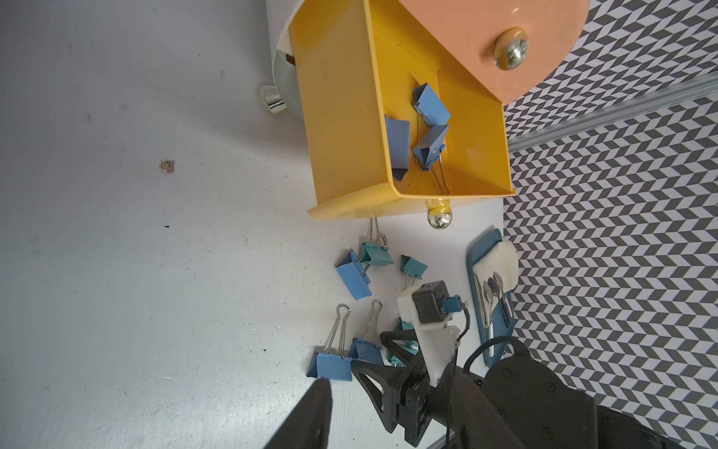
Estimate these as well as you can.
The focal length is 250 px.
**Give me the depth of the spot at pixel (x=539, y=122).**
29.7 inches.

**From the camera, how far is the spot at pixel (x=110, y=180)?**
6.9 inches.

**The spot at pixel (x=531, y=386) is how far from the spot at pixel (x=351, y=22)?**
9.2 inches.

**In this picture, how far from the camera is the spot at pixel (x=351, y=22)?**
5.2 inches.

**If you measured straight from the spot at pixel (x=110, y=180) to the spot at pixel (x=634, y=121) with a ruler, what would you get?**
40.3 inches.

